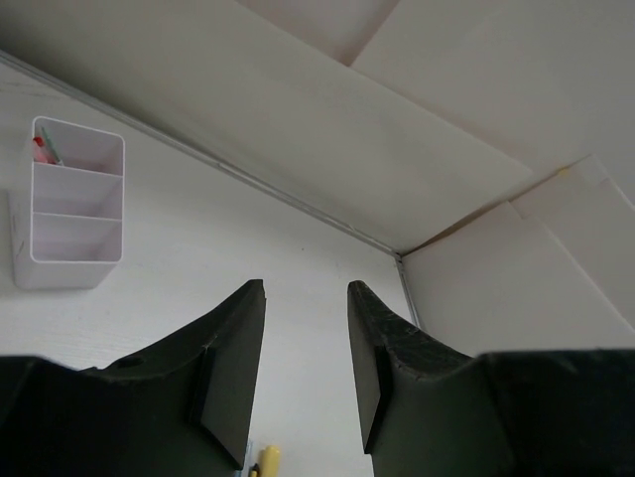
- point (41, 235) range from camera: 436 millimetres.
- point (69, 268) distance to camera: 430 millimetres.
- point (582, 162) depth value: 967 millimetres.
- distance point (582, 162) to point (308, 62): 753 millimetres.
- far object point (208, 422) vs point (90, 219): Point (90, 219).
